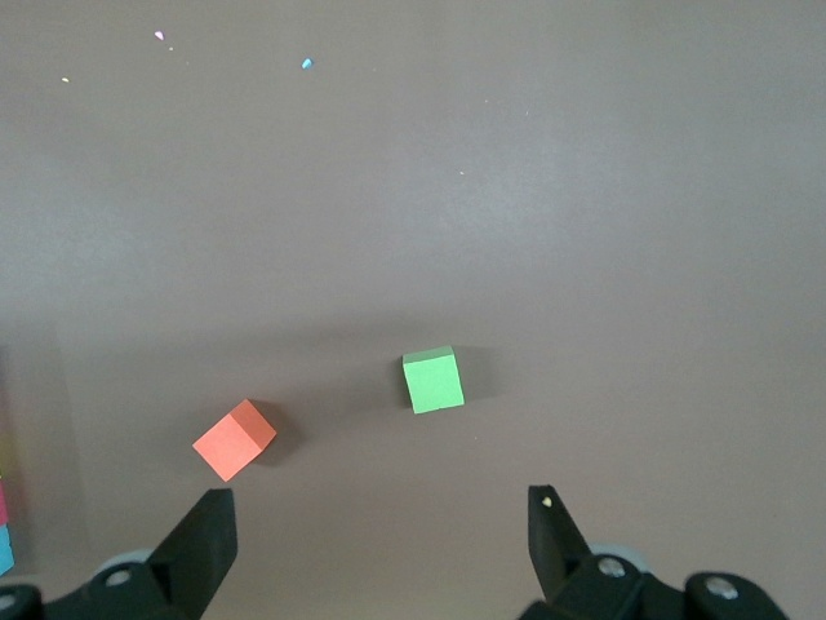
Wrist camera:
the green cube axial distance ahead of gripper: 15.6 inches
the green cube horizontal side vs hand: Right
